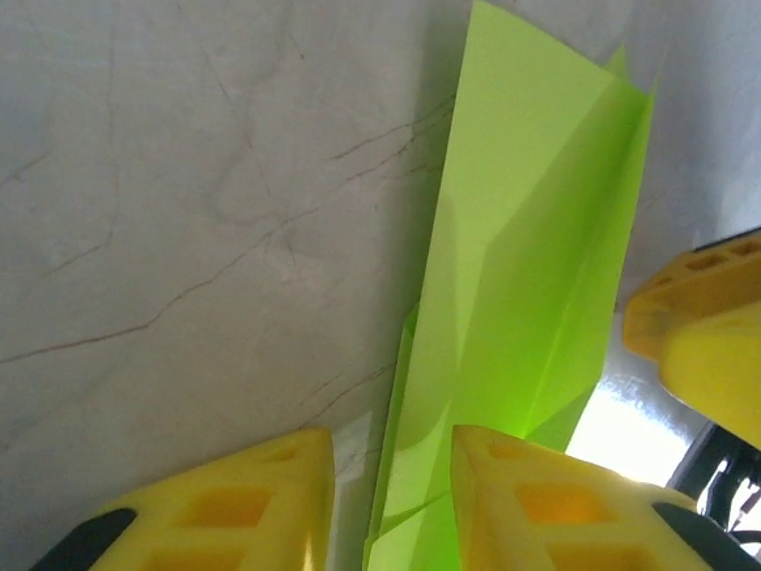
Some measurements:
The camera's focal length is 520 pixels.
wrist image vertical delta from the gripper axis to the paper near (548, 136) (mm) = 47 up
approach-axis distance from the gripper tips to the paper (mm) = 45
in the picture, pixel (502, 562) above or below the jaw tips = below
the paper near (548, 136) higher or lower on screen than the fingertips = higher
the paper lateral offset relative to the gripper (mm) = 35 right
